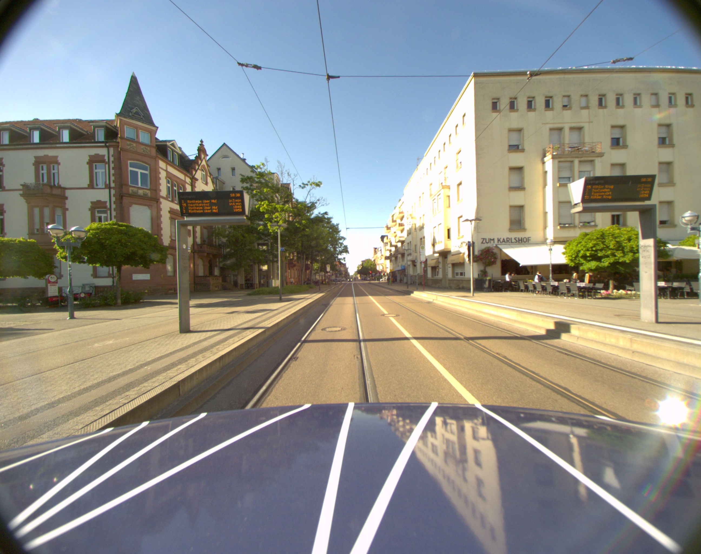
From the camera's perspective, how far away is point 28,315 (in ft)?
42.8

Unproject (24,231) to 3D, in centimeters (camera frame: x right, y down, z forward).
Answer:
(-2869, -423, 2158)

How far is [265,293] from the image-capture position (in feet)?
71.9

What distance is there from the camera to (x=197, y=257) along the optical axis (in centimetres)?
2897

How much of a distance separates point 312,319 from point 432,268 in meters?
26.7

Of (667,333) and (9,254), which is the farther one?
(9,254)

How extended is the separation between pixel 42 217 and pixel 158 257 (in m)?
15.5

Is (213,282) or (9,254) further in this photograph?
(213,282)

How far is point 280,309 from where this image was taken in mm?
11186

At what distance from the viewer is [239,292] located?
26.8m

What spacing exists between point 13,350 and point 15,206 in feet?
89.7

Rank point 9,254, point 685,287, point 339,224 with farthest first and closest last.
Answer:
point 339,224
point 9,254
point 685,287

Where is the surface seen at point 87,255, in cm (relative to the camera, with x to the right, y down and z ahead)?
(-1506, -137, 1402)

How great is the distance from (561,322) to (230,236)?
31465 millimetres

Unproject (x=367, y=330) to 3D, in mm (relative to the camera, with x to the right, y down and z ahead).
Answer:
(489, 1594, 7782)

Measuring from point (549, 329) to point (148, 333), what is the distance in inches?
434

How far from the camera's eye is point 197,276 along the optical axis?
28.6 m

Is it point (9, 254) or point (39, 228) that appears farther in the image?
point (39, 228)

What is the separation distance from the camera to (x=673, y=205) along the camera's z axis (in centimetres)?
2091

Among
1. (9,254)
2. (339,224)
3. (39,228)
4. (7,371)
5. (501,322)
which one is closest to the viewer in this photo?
(7,371)

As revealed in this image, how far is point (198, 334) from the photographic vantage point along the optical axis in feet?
22.0

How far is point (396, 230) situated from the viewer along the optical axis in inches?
2286

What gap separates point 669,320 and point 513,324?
435 cm
